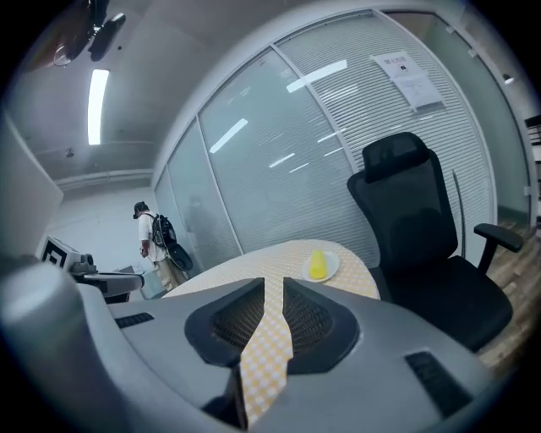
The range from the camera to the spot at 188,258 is 1.60 m.
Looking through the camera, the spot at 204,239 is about 1.50 m away.
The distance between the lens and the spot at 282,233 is 0.96 m.
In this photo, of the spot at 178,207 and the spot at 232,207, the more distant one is the spot at 178,207.
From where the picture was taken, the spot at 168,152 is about 1.60 m away.
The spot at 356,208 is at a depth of 0.68 m.
